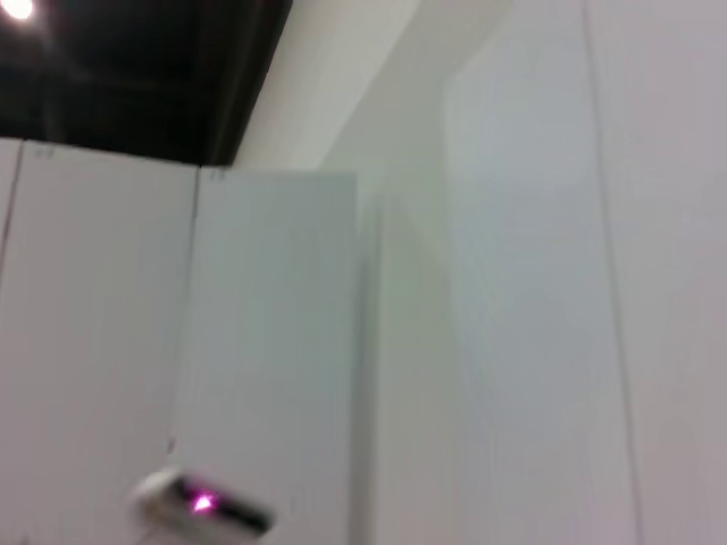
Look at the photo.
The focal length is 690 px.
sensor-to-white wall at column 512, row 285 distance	0.91 m.
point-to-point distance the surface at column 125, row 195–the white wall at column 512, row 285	0.94 m.
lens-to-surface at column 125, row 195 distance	1.49 m.
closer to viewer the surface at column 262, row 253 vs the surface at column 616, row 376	The surface at column 616, row 376.
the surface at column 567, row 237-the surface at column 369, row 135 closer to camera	The surface at column 567, row 237.
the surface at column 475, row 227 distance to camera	1.02 m.
